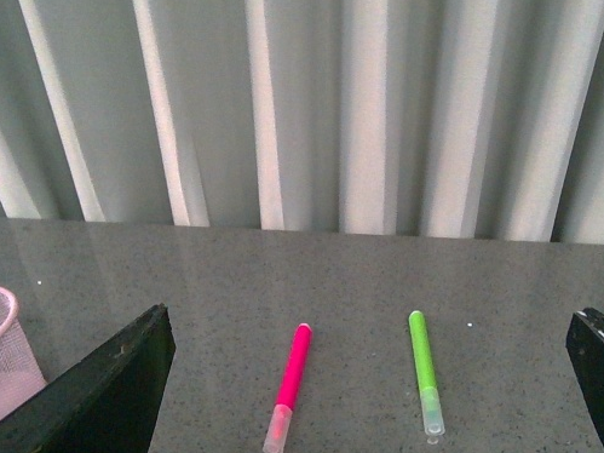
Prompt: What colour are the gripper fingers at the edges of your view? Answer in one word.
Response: Black

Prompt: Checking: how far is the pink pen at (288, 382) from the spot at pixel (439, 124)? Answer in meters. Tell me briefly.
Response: It's about 0.35 m.

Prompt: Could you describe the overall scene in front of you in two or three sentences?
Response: Two brightly coloured pen-like sticks lie apart on a dark, speckled surface, with part of a pink object at the left edge. Behind the surface hangs a pale grey curtain with vertical folds. Dark gripper fingers show at the left and right edges of the view.

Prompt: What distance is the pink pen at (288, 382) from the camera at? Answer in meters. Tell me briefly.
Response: Approximately 0.41 m.

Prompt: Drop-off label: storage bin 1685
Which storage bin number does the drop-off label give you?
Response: The label gives storage bin number 1685.

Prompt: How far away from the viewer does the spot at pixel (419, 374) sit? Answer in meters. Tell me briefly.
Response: The spot at pixel (419, 374) sits about 0.42 m away.

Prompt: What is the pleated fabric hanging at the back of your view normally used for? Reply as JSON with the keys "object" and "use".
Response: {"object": "curtain", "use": "covering a window or screening off an area"}

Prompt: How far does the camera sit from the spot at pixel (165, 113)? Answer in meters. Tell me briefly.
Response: I'd estimate 0.58 m.

